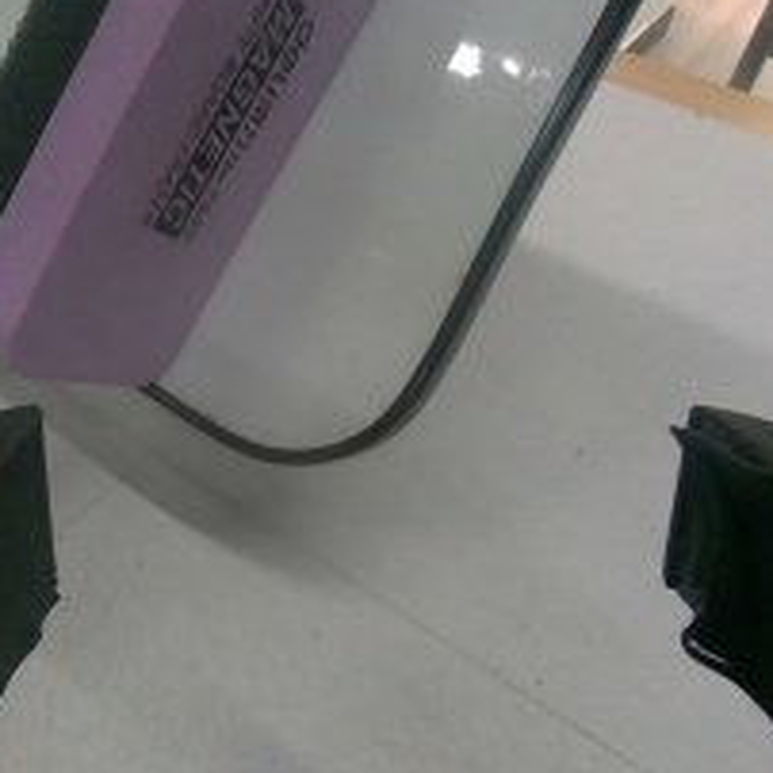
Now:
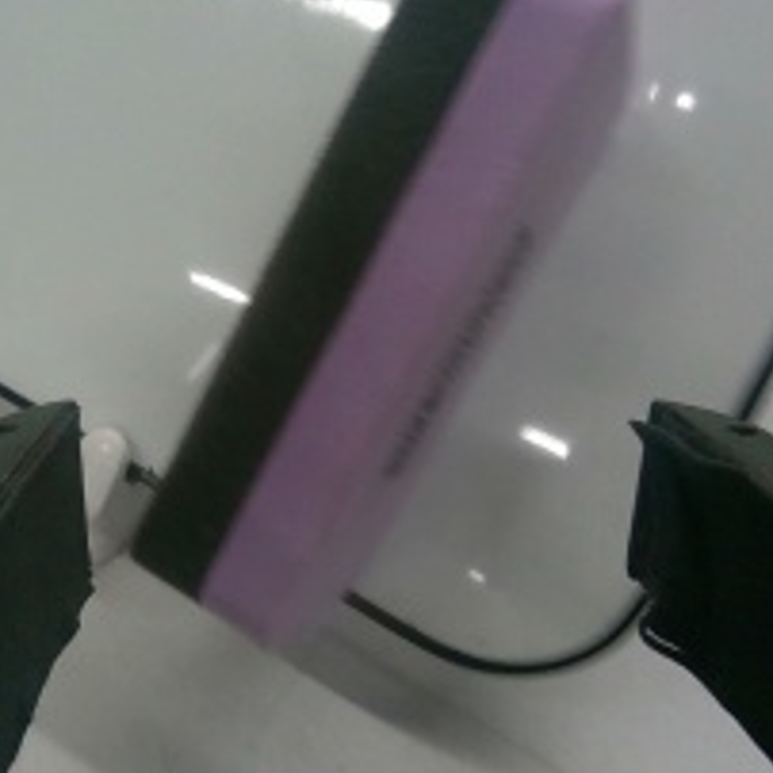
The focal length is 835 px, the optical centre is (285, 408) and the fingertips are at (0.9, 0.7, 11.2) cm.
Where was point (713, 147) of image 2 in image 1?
out of view
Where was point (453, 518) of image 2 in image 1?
[256, 311]
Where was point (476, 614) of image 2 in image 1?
[266, 402]
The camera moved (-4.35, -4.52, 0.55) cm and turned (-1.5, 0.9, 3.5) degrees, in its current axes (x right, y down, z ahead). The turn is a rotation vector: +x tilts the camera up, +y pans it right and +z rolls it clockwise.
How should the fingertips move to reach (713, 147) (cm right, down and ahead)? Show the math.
Same point in image 1: out of view, so can't triangulate
Depth by eye ≈ 14.4 cm
Right of the camera = (x - centre x) · depth / focal length = (713 - 285) · 14.4 / 835 = 7.4 cm
Down from the camera = (y - centre y) · depth / focal length = (147 - 408) · 14.4 / 835 = -4.5 cm
Offset = (right, down, depth) - fingertips = (7.4, -4.5, 14.4) - (0.9, 0.7, 11.2) = (6.5, -5.2, 3.2) cm
Between the fingers? no
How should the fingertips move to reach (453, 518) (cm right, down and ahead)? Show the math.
Same point in image 1: (256, 311)
Lens distortion: small
Without the rotation = (256, 311) rotated by (1.5, -0.9, -3.5) degrees = (236, 291)
Parallax in y = 291 - 518 = -227 px
Pixels from centre = 291 - 408 = -117 px
Depth = (focal length · move down - pixels from centre · move ahead) / parallax = (835 · (-4.52) - (-117) · 0.55) / (-227) = (-3774.2 - (-64.35)) / (-227) = -3709.85 / (-227) = 16.3 cm
Right of the camera = (x - centre x) · depth / focal length = (453 - 285) · 16.3 / 835 = 3.3 cm
Down from the camera = (y - centre y) · depth / focal length = (518 - 408) · 16.3 / 835 = 2.1 cm
Offset = (right, down, depth) - fingertips = (3.3, 2.1, 16.3) - (0.9, 0.7, 11.2) = (2.4, 1.4, 5.1) cm
Between the fingers? no
